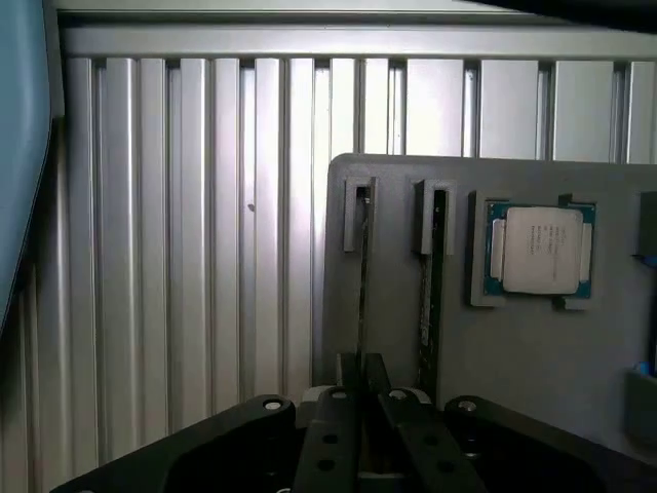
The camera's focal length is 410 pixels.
Question: How far does the camera sit from the ram near [363, 272]? (Unit: mm)
Answer: About 209 millimetres

Question: What's the range from the camera to the grey holder near [513, 359]? (Unit: mm)
Answer: About 213 millimetres

Question: Give the depth of the processor chip near [539, 250] relative to the camera. (Unit: mm)
Answer: About 197 millimetres

Question: Point [527, 258] or point [300, 413], farther from camera?
Answer: Point [527, 258]

Question: what's the real distance point [527, 258] to point [44, 261]
(Unit: mm)
Answer: About 255 millimetres

